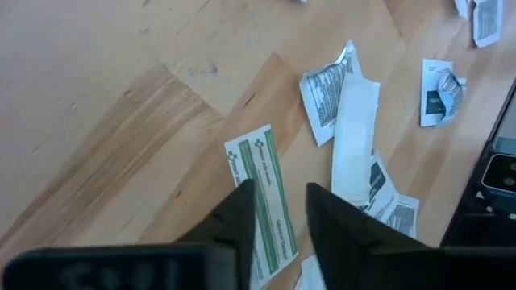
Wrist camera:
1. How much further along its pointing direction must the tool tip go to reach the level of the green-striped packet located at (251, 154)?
0.039 meters
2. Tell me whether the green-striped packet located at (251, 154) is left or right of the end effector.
Left
